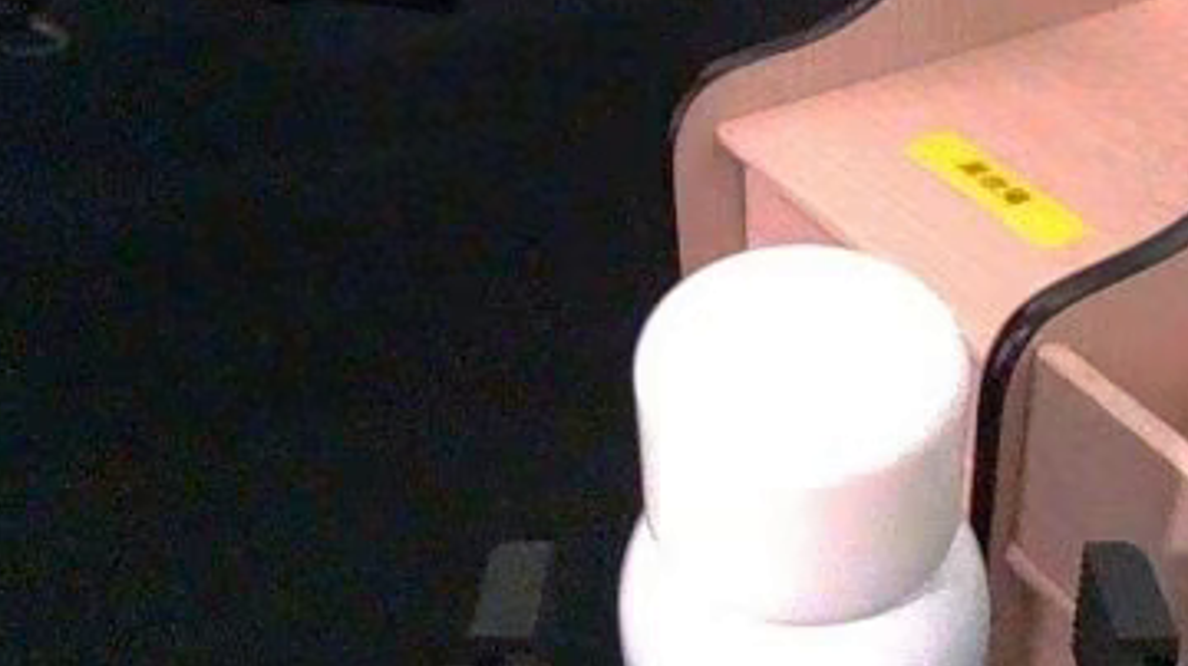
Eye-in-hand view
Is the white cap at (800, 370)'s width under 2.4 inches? Yes.
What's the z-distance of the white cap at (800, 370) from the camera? 5.2 inches.
